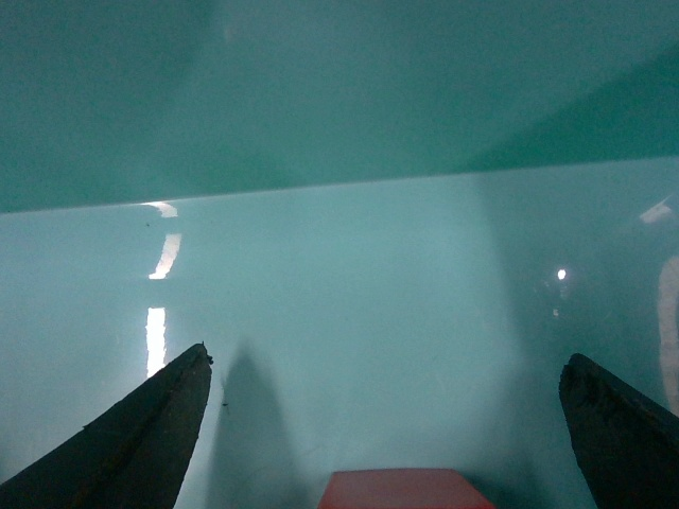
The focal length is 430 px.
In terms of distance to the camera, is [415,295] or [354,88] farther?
[415,295]

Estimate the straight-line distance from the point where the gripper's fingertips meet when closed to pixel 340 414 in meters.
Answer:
0.02

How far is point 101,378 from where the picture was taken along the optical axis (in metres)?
0.11

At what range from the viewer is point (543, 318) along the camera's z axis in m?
0.11

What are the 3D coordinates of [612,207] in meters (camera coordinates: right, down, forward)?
(0.075, -0.016, 0.118)

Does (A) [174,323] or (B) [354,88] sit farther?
(A) [174,323]

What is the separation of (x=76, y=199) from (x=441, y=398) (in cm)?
11.4

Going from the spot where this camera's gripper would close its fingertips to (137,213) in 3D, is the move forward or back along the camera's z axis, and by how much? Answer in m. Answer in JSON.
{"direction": "forward", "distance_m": 0.022}

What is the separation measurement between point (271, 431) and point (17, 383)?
69mm

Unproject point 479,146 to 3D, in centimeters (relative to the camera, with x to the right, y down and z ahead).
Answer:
(3.5, -3.1, 11.0)

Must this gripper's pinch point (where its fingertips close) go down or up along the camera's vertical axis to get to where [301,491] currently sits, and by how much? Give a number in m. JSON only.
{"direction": "down", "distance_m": 0.031}

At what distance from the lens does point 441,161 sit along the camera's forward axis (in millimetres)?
115

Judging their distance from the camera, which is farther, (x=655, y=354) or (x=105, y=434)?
(x=655, y=354)

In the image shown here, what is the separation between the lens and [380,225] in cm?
11.9

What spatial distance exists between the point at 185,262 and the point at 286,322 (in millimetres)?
34

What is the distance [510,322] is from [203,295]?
0.270 feet

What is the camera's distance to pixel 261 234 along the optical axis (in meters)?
0.12

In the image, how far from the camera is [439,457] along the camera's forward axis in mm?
101

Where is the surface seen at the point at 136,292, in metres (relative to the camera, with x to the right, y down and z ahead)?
(-0.058, 0.007, 0.117)

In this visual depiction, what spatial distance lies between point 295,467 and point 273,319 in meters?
0.04

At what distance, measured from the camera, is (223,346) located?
112mm

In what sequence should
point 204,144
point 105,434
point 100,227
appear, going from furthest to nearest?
1. point 100,227
2. point 204,144
3. point 105,434

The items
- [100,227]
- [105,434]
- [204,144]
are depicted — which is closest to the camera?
[105,434]

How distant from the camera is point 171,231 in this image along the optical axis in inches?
4.76

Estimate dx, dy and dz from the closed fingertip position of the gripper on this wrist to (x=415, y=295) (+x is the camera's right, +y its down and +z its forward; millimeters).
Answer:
(10, -15, 12)

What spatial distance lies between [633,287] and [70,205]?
0.518ft

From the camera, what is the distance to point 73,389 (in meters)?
0.11
